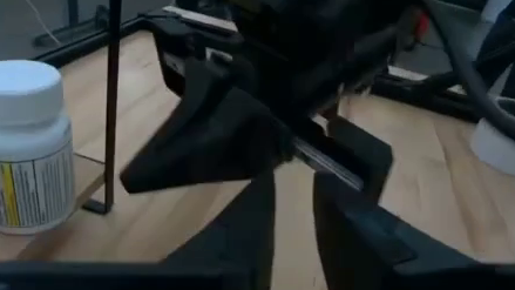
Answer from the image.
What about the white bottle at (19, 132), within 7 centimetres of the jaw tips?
No
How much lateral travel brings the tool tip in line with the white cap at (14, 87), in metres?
left 0.134
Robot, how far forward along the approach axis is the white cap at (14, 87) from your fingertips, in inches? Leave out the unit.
3.4
